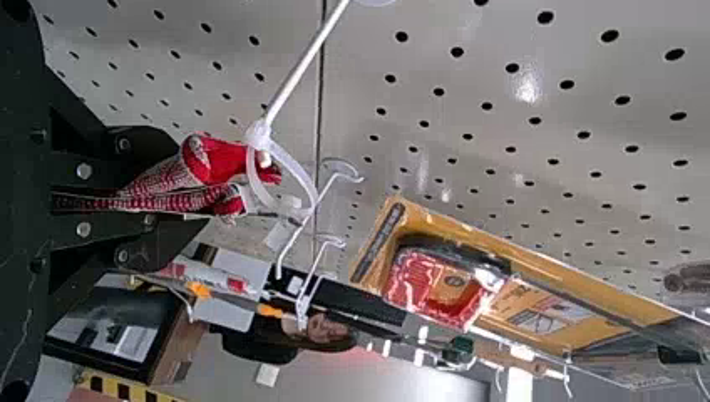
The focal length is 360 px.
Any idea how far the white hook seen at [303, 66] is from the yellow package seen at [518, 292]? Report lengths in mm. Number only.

207

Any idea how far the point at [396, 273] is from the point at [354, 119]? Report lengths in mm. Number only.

113

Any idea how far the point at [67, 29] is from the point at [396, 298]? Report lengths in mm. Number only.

298

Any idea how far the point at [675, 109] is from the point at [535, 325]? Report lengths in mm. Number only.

178

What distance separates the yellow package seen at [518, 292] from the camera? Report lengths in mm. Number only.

249

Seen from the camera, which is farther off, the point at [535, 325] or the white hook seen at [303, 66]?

point at [535, 325]

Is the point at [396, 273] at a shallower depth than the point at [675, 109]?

No.

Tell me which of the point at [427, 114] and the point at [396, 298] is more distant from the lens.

point at [396, 298]

